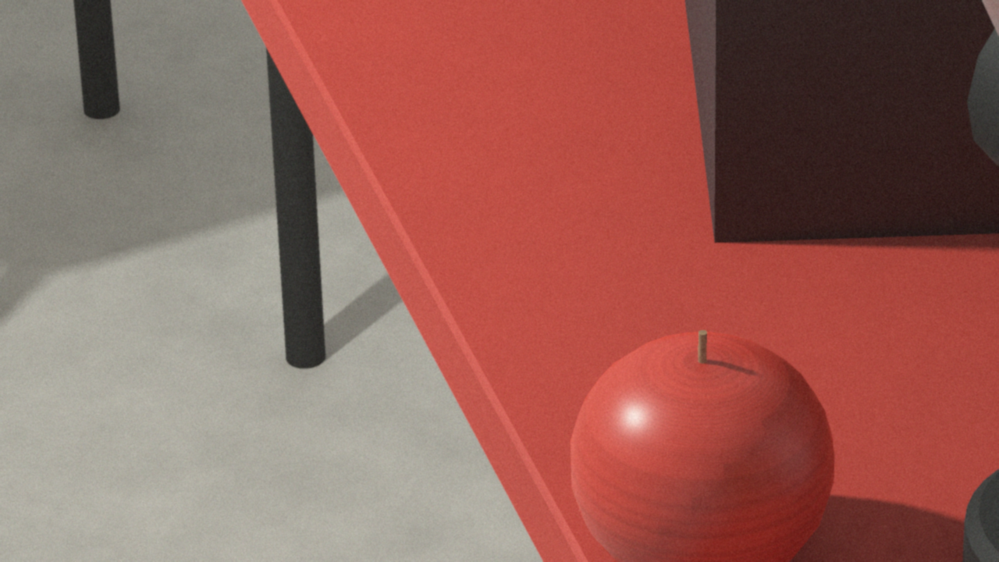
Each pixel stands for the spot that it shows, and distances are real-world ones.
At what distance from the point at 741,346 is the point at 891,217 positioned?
0.614 feet

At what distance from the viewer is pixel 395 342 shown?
113.80 inches

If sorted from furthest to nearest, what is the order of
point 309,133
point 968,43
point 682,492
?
1. point 309,133
2. point 968,43
3. point 682,492

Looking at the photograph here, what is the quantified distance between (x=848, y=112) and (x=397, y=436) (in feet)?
4.764

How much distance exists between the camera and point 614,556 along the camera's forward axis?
121.8cm

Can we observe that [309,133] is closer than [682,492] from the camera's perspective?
No

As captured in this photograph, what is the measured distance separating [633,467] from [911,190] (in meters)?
0.229

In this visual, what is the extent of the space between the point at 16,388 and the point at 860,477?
1.637 meters

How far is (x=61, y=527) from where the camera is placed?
2.720 meters

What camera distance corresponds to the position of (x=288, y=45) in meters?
1.524

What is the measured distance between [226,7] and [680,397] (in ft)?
6.980

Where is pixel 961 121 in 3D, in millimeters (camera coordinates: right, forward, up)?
(153, 1368, 53)

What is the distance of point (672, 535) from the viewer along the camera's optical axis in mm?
1195

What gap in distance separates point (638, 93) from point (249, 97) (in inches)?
67.62

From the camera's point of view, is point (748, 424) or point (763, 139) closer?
point (748, 424)

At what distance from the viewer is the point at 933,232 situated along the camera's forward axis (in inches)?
54.80

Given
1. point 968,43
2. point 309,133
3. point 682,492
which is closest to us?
point 682,492

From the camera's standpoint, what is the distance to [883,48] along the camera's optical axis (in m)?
1.352

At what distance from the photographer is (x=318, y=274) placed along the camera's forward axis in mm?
2832

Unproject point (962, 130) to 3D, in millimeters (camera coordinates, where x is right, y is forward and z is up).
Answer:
(154, 1370, 50)

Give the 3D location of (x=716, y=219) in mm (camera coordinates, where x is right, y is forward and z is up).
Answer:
(73, 1387, 21)

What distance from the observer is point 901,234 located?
139.2 cm
